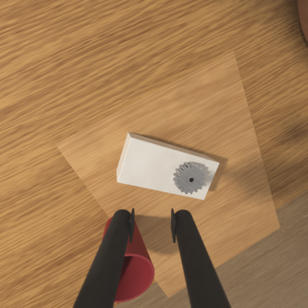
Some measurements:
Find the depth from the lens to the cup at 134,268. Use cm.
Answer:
Close to 23.7 centimeters.
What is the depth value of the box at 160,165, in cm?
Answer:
About 22.3 centimeters.
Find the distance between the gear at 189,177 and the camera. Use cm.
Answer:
Depth: 22.2 centimeters.
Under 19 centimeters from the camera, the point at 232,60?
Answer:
No
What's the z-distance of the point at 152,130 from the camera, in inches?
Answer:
Maybe 9.9 inches.
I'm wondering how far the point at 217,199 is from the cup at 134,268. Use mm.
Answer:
About 177 millimeters.
